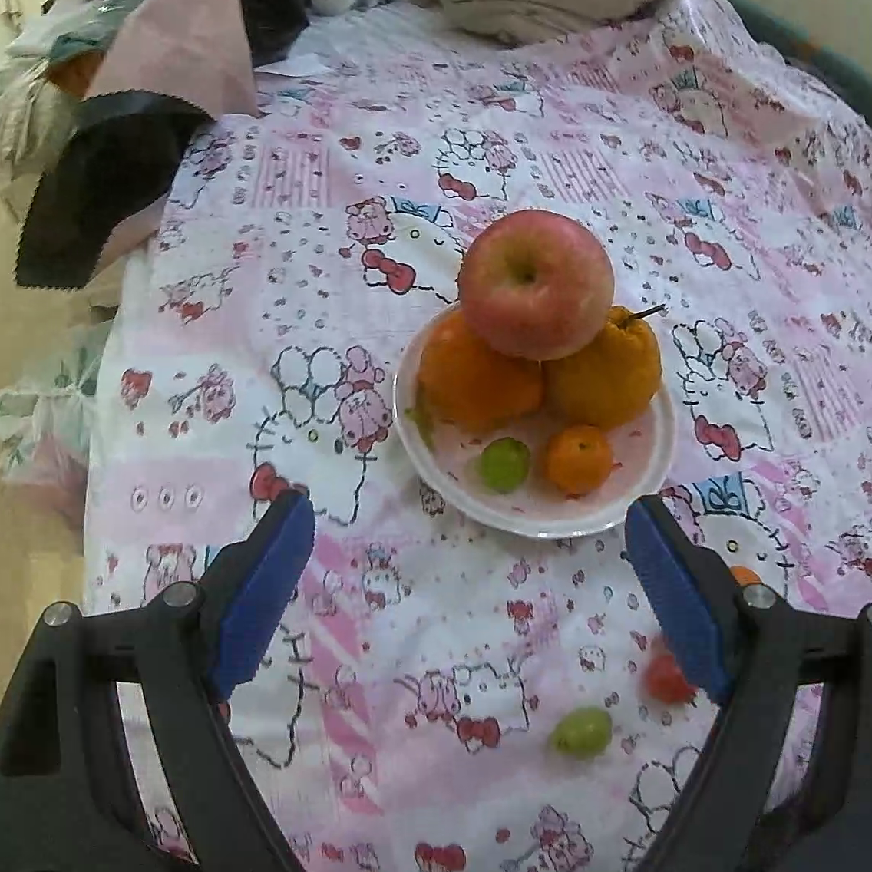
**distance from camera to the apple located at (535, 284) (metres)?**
Approximately 0.230 metres

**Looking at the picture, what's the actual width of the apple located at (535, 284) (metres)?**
Approximately 0.079 metres

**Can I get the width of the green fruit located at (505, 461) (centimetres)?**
Approximately 3.5 centimetres

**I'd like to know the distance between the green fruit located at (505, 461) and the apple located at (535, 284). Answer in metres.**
Approximately 0.112 metres

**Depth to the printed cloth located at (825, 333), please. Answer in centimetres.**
Approximately 39.6 centimetres

